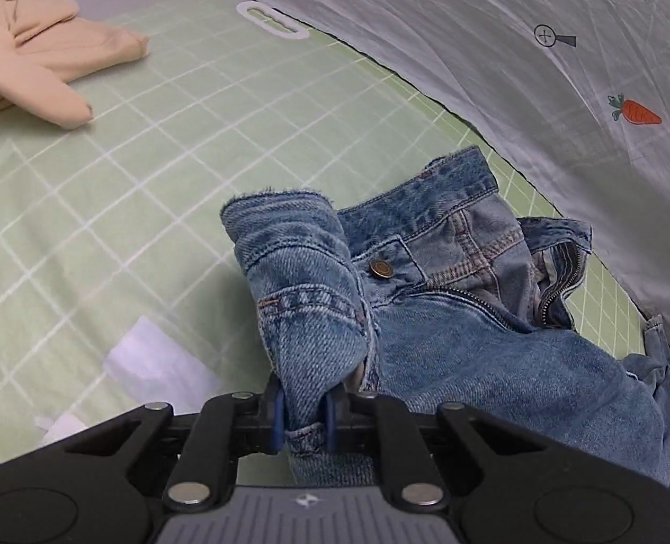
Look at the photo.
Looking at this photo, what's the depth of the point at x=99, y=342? Roughly 0.18 m from the viewpoint.
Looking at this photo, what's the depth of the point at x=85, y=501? Roughly 0.05 m from the viewpoint.
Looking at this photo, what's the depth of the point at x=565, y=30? Roughly 0.34 m from the viewpoint.
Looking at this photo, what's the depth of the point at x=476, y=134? Roughly 0.45 m from the viewpoint.
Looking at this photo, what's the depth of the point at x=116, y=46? Roughly 0.25 m from the viewpoint.
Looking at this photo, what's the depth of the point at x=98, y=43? Roughly 0.26 m from the viewpoint.
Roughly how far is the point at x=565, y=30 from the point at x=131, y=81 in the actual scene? My estimate is 0.46 m.
